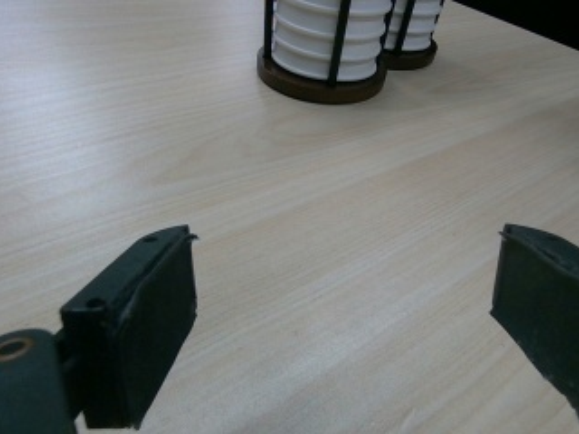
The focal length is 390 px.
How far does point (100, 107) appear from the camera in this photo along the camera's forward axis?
26.6 cm

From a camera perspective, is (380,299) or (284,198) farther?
(284,198)

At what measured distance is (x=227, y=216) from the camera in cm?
20.0

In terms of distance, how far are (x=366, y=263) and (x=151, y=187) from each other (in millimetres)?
119

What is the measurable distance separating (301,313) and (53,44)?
1.035 feet

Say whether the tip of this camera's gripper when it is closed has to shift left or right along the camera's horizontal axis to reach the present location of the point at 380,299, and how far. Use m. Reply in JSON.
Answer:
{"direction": "right", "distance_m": 0.023}

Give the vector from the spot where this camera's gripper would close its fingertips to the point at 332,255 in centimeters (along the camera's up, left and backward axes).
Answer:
(-1.1, -0.3, -7.3)

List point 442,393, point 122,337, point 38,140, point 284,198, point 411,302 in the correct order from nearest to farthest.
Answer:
point 122,337 < point 442,393 < point 411,302 < point 284,198 < point 38,140

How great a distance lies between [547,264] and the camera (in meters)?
0.075

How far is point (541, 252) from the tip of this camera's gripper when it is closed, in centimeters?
5.0

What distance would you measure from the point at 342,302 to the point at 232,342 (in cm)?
4.9

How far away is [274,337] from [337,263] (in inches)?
1.89

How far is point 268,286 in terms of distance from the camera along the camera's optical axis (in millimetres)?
170

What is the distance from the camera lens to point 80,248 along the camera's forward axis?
17.9cm

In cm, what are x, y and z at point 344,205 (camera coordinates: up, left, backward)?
(0.6, -3.0, -21.3)

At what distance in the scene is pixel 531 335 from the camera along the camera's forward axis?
0.080 meters

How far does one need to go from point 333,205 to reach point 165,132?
0.117 metres

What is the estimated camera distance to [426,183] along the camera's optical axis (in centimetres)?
23.3

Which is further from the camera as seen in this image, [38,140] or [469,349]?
[38,140]

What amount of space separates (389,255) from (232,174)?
9.9 cm

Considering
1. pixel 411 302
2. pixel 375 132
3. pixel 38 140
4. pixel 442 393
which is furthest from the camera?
pixel 375 132

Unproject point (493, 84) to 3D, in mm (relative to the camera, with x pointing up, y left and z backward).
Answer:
(123, -188, -349)

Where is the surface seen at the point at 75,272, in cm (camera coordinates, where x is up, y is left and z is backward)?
(-2.3, 8.9, -16.9)

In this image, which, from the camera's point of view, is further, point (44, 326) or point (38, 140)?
point (38, 140)

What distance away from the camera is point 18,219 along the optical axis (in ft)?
0.620

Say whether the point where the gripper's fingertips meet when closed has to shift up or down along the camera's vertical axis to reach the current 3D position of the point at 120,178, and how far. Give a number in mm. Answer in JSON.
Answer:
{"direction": "up", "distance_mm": 28}

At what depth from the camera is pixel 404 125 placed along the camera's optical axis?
0.921 ft
